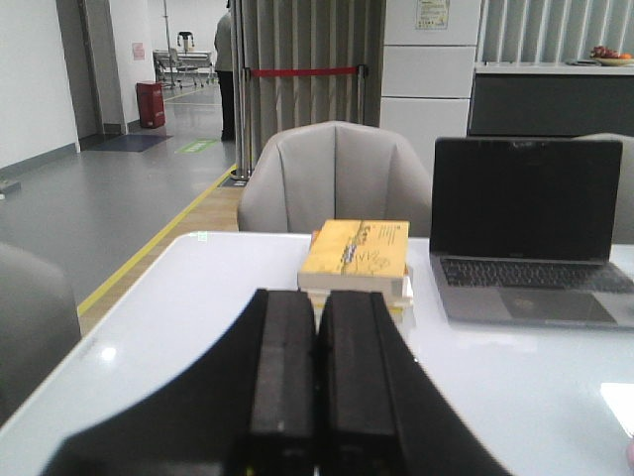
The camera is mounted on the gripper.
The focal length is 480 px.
Input: What's the camera's distance to the spot at (388, 198)? In inches, please. Number only.
Output: 47.3
Input: Would the spot at (129, 329) be farther from the viewpoint than the spot at (260, 446)?
Output: Yes
Input: What's the camera's distance to the spot at (501, 216)? In inches, please. Number only.
Output: 32.8
Input: How much distance separates the camera from the spot at (517, 246)? In inches, please. Number only.
Output: 33.1
